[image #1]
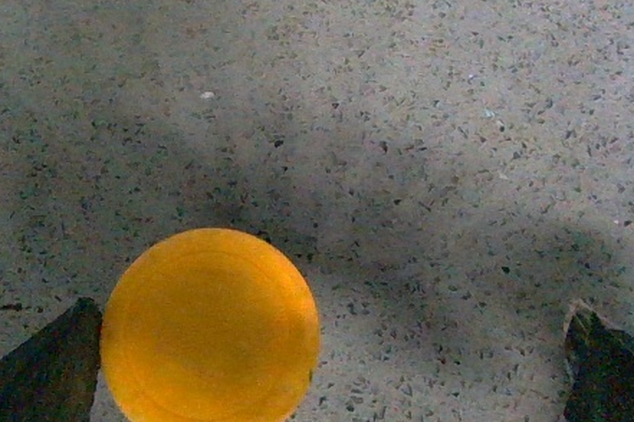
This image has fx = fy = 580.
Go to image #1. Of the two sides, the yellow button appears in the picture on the left.
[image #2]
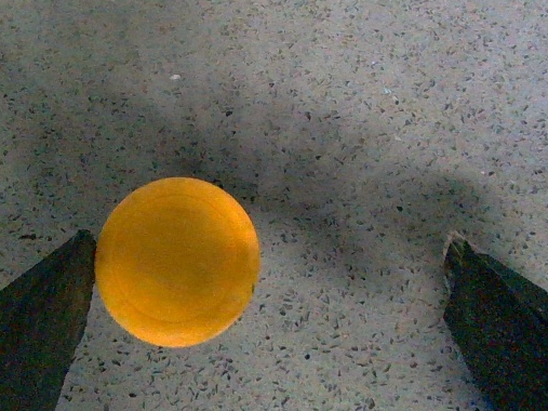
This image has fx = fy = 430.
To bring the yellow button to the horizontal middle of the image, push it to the right.
